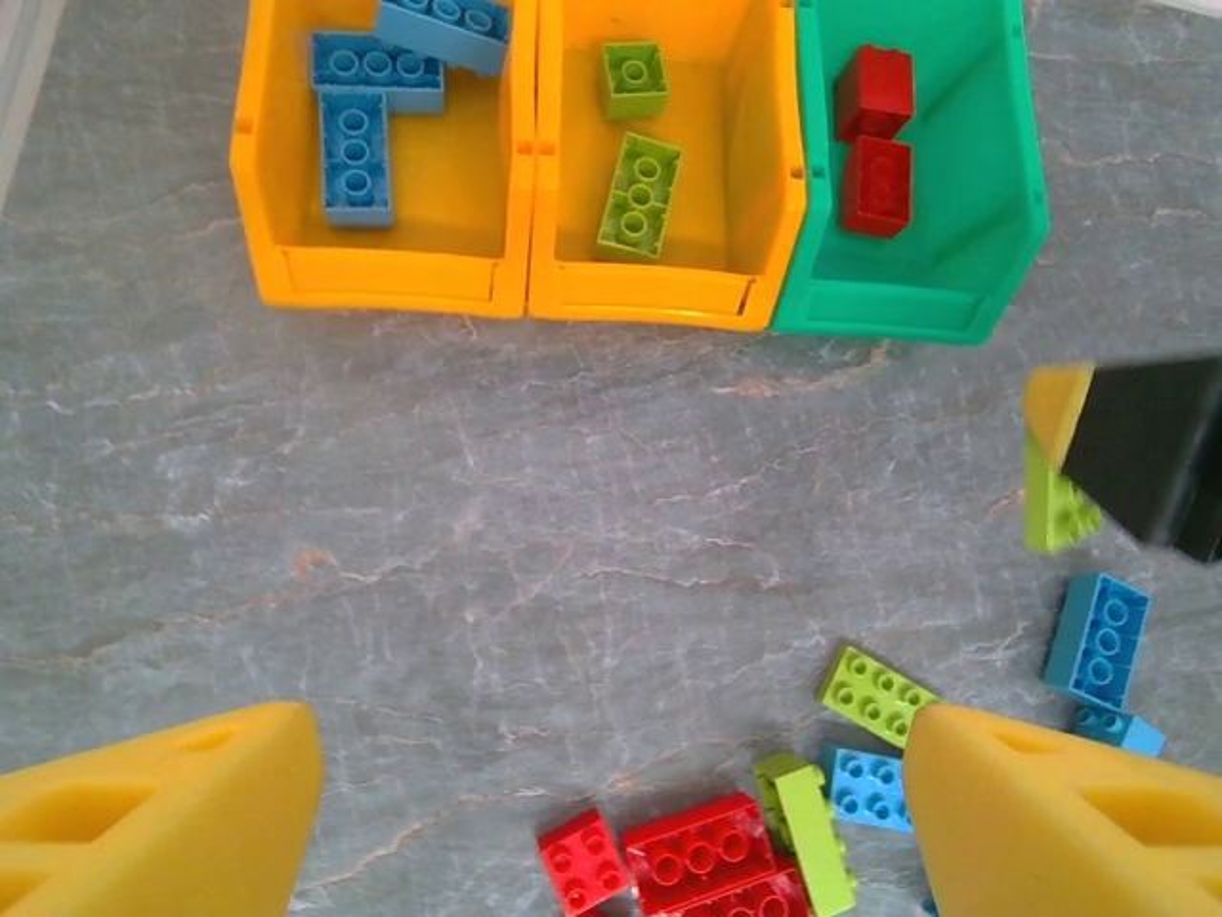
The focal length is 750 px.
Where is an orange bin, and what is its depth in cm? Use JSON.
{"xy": [732, 115], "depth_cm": 40.4}
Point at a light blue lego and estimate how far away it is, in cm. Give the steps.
Pixel: (358, 62)
Edge pixels: (311, 51), (444, 93)
Span in pixels = sqrt((444 - 311)^2 + (93 - 51)^2) = 139 px
Actual span: about 6.9 cm
Depth = focal length * actual span / span in pixels = 750 * 6.9 / 139 = 37.2 cm
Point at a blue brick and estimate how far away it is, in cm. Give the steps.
Pixel: (1100, 625)
Edge pixels: (1082, 700), (1115, 580)
Span in pixels = sqrt((1115 - 1082)^2 + (700 - 580)^2) = 124 px
Actual span: about 6.6 cm
Depth = focal length * actual span / span in pixels = 750 * 6.6 / 124 = 39.9 cm
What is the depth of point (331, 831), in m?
0.333
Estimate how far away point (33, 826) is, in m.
0.067
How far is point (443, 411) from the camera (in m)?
0.373
